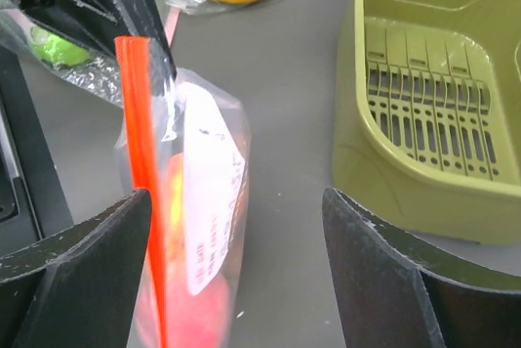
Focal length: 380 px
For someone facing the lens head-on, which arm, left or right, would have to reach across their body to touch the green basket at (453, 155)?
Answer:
Right.
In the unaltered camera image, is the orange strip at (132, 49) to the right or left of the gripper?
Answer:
Left.
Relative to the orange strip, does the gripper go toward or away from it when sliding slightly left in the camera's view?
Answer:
Toward.
